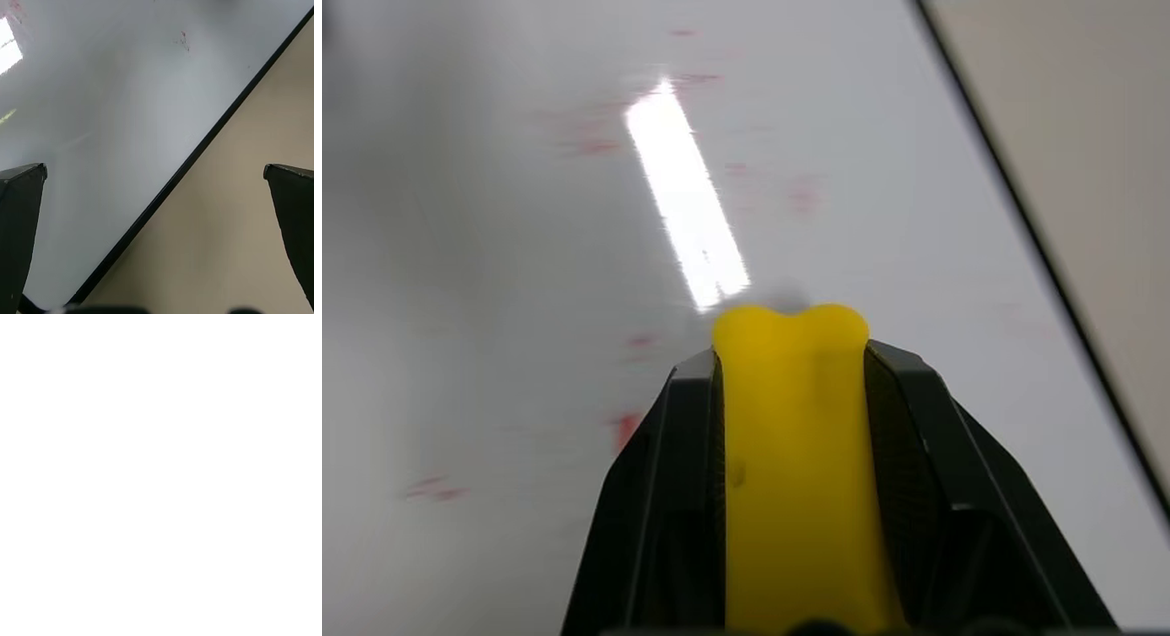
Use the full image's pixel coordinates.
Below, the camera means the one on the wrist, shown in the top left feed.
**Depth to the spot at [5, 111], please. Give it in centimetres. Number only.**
11

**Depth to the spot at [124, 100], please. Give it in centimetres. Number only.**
14

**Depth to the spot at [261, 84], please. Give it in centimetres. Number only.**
20

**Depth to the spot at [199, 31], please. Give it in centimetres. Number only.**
17

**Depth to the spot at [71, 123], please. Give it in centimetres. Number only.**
13

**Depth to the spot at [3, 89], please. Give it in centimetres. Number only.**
11

